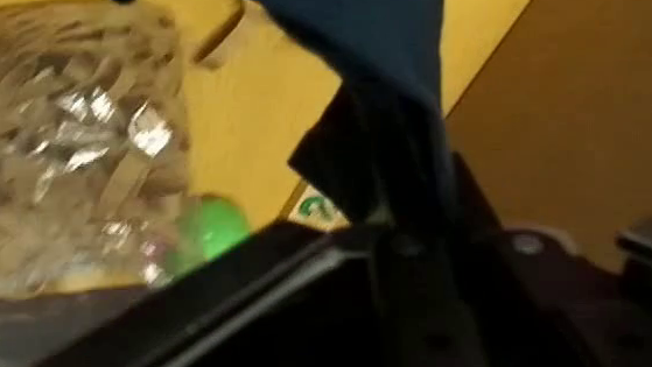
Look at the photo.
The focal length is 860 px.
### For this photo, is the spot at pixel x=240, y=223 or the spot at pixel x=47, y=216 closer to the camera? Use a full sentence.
In the depth comparison of the spot at pixel x=240, y=223 and the spot at pixel x=47, y=216, the closer one is the spot at pixel x=47, y=216.

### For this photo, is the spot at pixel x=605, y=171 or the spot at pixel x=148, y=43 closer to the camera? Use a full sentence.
In the depth comparison of the spot at pixel x=605, y=171 and the spot at pixel x=148, y=43, the closer one is the spot at pixel x=148, y=43.

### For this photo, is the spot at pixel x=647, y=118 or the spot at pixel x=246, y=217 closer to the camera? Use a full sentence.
In the depth comparison of the spot at pixel x=647, y=118 and the spot at pixel x=246, y=217, the closer one is the spot at pixel x=647, y=118.

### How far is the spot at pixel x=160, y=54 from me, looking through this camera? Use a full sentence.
The spot at pixel x=160, y=54 appears at a camera distance of 498 mm.

